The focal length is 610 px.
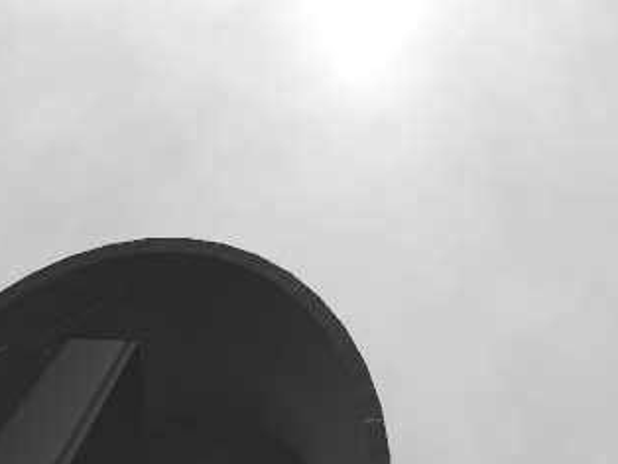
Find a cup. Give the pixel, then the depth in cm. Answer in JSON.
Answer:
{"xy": [195, 457], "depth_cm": 17.7}

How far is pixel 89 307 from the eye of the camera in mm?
128

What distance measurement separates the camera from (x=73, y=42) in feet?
0.90

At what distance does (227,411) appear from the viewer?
17.3cm

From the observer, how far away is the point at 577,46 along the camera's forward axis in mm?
245

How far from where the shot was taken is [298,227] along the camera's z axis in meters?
0.21

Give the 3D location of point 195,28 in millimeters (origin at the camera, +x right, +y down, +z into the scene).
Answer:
(-51, -93, 272)

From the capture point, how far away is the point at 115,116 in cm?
24.9

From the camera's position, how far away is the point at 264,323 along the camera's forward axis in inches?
5.05

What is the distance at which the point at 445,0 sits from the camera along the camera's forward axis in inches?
10.53
